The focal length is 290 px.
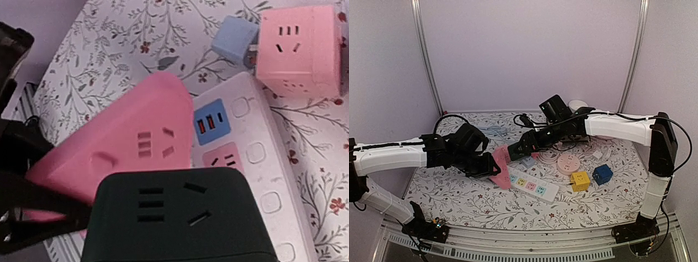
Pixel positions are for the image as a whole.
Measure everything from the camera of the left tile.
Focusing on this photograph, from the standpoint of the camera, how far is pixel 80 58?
471 mm

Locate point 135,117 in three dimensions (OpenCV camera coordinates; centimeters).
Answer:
(-2.3, -0.8, 16.6)

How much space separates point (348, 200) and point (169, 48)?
0.262m

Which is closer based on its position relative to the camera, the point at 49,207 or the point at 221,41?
the point at 49,207

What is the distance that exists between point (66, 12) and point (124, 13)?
22.2 cm

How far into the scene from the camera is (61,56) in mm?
521

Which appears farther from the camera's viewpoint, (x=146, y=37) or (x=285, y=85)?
(x=146, y=37)

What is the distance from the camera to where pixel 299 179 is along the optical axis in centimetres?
22.6

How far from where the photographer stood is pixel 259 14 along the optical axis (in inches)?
10.79

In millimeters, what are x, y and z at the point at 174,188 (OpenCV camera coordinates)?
(0, 19, 96)

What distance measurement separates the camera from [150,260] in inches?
2.75

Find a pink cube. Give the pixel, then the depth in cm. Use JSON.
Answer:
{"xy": [299, 49], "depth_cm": 18.5}

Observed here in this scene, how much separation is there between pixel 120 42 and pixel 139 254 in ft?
1.246

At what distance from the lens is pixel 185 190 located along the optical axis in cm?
9.6

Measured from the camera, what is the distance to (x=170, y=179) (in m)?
0.100

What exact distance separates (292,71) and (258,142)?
0.065m

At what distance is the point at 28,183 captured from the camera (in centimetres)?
15.8

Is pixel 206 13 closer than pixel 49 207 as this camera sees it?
No
